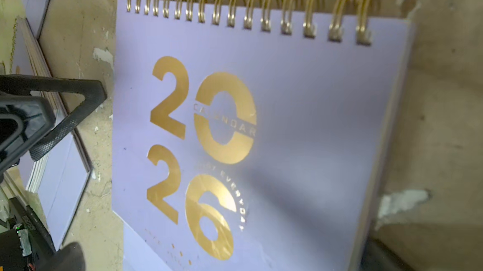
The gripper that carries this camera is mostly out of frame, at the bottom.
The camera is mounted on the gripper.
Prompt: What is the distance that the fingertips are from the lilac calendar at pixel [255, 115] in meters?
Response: 0.050 meters

